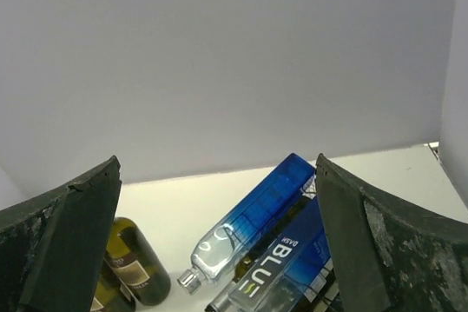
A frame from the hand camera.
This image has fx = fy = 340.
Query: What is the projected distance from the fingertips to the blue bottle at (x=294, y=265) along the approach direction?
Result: approximately 7.5 centimeters
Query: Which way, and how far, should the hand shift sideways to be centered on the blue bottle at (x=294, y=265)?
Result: 9.8 centimeters right
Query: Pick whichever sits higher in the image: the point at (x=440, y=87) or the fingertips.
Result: the point at (x=440, y=87)
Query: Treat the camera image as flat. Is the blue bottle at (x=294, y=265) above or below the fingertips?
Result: below
